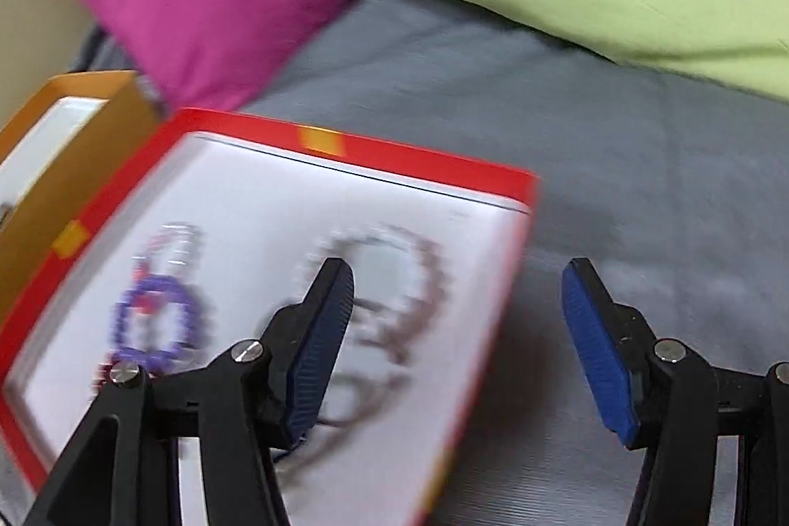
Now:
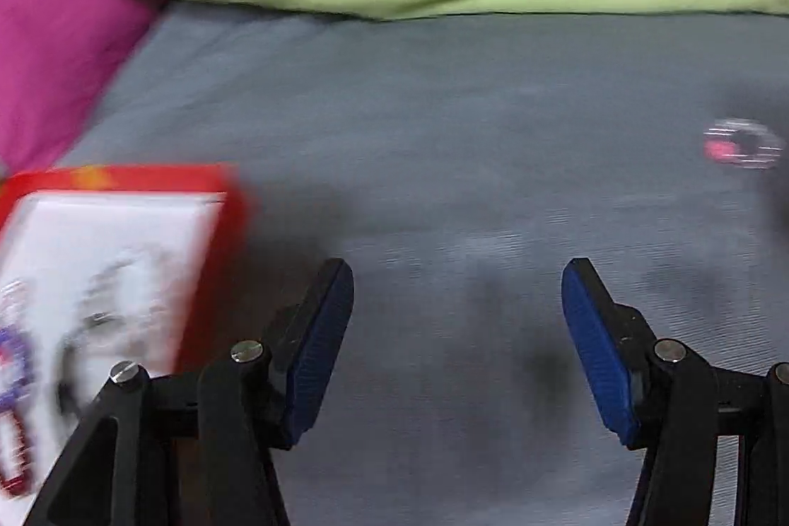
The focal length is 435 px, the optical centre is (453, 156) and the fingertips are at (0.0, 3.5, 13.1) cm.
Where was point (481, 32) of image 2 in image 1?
[702, 97]
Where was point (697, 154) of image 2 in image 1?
out of view
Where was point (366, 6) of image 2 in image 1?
[601, 43]
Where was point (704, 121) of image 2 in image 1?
out of view
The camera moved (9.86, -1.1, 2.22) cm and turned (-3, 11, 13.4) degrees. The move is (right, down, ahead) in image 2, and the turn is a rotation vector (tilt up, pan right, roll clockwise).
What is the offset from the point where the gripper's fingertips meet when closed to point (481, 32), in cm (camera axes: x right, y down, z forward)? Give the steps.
Same point in image 1: (702, 97)
Lens distortion: too large to triangulate
Depth ≈ 31.4 cm
Right of the camera ≈ 2.0 cm
Down from the camera ≈ -9.2 cm
From the fingertips = (right, down, depth) - fingertips = (2.0, -9.2, 31.4) - (0.0, 3.5, 13.1) = (2.0, -12.7, 18.3) cm
Would the fingertips close on that exact spot? no
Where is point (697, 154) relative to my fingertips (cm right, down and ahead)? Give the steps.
Same point in image 1: out of view, so can't triangulate
Depth ≈ 21.2 cm
Right of the camera ≈ 13.4 cm
Down from the camera ≈ -0.1 cm
From the fingertips = (right, down, depth) - fingertips = (13.4, -0.1, 21.2) - (0.0, 3.5, 13.1) = (13.4, -3.6, 8.1) cm
Would the fingertips close on that exact spot? no
